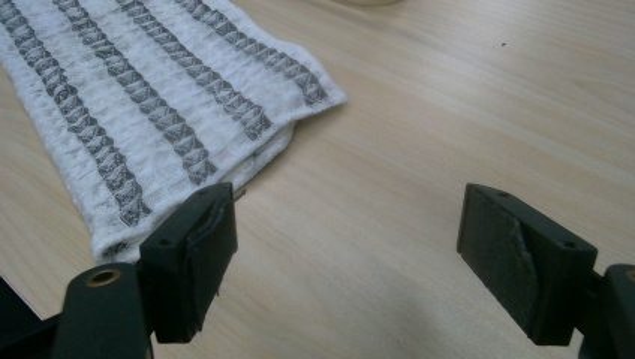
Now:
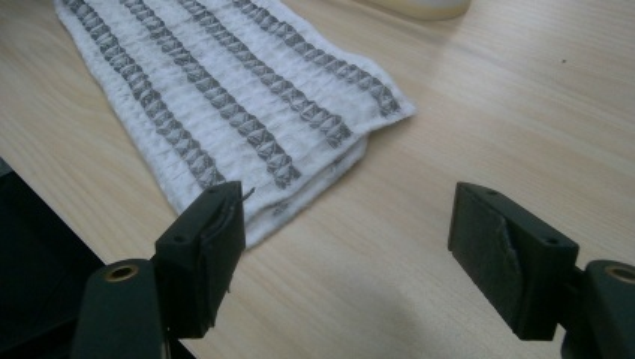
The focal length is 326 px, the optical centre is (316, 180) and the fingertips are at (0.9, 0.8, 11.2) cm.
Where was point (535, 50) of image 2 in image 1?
[475, 33]
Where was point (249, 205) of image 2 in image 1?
[157, 204]
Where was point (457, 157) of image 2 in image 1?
[387, 146]
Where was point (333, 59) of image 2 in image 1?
[264, 47]
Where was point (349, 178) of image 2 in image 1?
[271, 172]
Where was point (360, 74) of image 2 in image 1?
[288, 62]
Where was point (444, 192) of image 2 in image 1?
[370, 182]
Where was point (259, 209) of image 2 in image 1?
[170, 207]
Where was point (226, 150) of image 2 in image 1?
[141, 146]
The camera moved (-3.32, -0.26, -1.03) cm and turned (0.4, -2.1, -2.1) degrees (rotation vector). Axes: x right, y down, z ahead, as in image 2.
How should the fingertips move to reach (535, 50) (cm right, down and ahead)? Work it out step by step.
Same point in image 1: (475, 33)
Lens distortion: small
Corrected for the turn = (475, 33) rotated by (-0.4, 2.1, 2.1) degrees = (495, 39)
Disparity in x = 495 - 535 = -40 px
Pixels from centre = 495 - 316 = 179 px
Depth = (focal length * move right - pixels from centre * move ahead) / disparity = (326 * (-3.32) - 179 * (-1.03)) / (-40) = (-1082.32 - (-184.37)) / (-40) = -897.95 / (-40) = 22.4 cm
Right of the camera ~ 15.2 cm
Down from the camera ~ -9.1 cm
From the fingertips = (right, down, depth) - fingertips = (15.2, -9.1, 22.4) - (0.9, 0.8, 11.2) = (14.3, -9.9, 11.2) cm
Between the fingers? no
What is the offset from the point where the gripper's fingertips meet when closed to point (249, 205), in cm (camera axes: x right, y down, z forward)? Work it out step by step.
Same point in image 1: (157, 204)
Lens distortion: small
Corrected for the turn = (157, 204) rotated by (-0.4, 2.1, 2.1) degrees = (171, 200)
Disparity in x = 171 - 249 = -78 px
Pixels from centre = 171 - 316 = -145 px
Depth = (focal length * move right - pixels from centre * move ahead) / disparity = (326 * (-3.32) - (-145) * (-1.03)) / (-78) = (-1082.32 - 149.35) / (-78) = -1231.67 / (-78) = 15.8 cm
Right of the camera = (x - centre x) * depth / focal length = (249 - 316) * 15.8 / 326 = -3.2 cm
Down from the camera = (y - centre y) * depth / focal length = (205 - 180) * 15.8 / 326 = 1.2 cm
From the fingertips = (right, down, depth) - fingertips = (-3.2, 1.2, 15.8) - (0.9, 0.8, 11.2) = (-4.1, 0.4, 4.6) cm
Between the fingers? no
